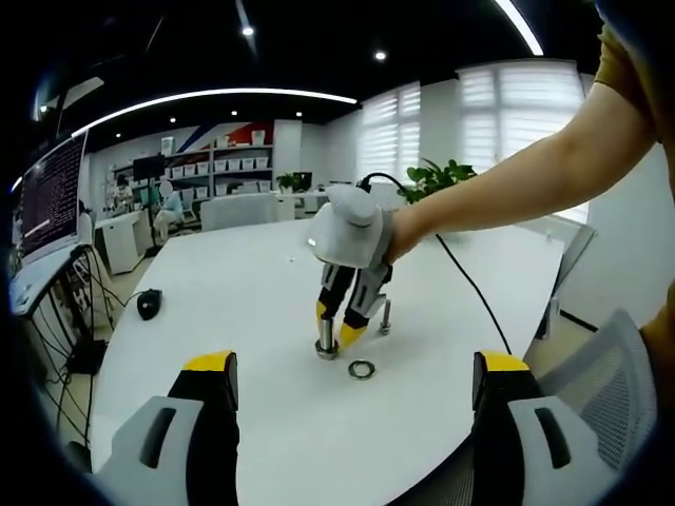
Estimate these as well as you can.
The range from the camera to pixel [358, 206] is 182 mm.
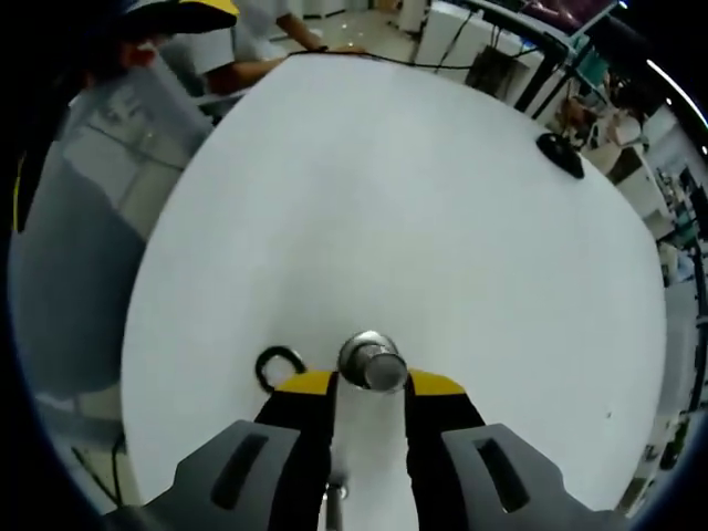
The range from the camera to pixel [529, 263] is 178 mm.
